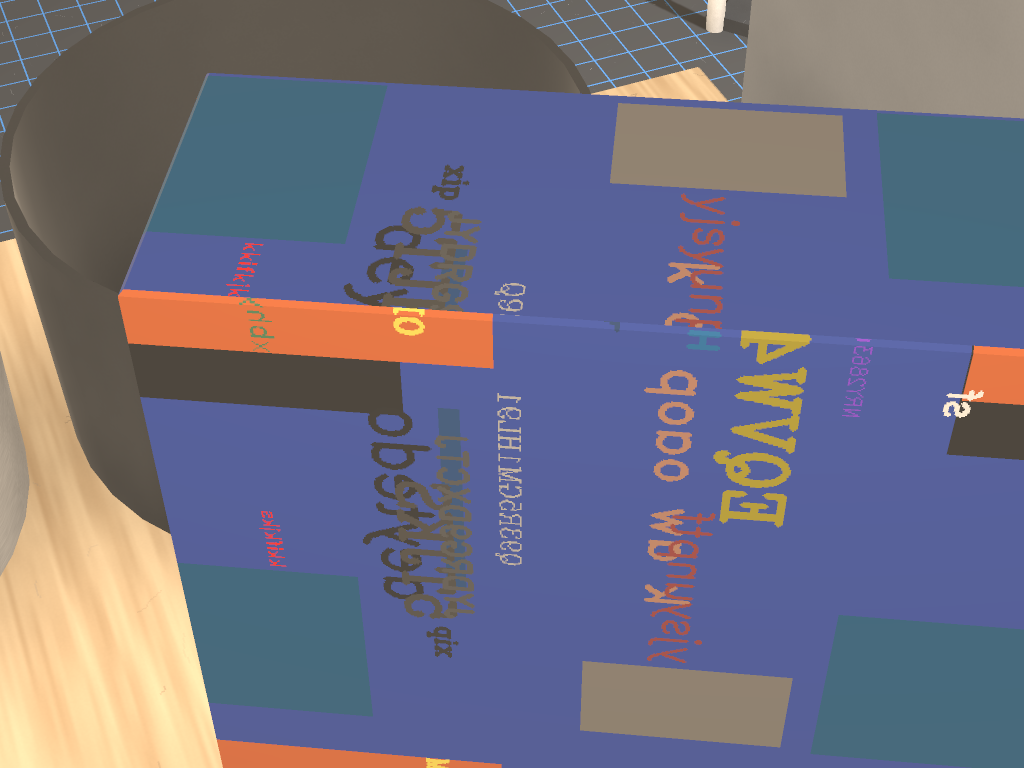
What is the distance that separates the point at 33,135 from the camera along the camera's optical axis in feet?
1.679

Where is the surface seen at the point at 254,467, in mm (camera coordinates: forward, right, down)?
(289, -43, 14)

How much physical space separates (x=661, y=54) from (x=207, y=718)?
57.71 inches

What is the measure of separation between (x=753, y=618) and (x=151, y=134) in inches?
13.08

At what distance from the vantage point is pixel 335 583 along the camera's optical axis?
308mm

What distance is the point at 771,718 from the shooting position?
0.323 metres

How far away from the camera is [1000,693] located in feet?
1.019

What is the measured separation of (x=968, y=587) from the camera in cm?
29.1

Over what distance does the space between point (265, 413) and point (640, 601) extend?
74mm

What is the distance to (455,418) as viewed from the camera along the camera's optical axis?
275 mm

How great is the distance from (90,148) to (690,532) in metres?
0.320

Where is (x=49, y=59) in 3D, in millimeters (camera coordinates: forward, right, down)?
(1845, -492, -345)

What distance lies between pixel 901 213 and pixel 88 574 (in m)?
0.304

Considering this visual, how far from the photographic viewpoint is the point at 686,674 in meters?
0.316

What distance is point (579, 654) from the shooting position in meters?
0.316

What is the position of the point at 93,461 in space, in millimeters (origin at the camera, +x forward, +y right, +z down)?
(525, -127, 23)

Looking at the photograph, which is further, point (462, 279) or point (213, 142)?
point (213, 142)

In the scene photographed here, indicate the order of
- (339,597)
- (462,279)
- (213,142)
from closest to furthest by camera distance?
(462,279)
(213,142)
(339,597)

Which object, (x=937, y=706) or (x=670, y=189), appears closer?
(x=670, y=189)

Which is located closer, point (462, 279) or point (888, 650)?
point (462, 279)

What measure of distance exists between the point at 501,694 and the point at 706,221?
10.4 centimetres

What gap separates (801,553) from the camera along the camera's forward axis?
0.950ft

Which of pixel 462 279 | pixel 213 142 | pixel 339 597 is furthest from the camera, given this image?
pixel 339 597
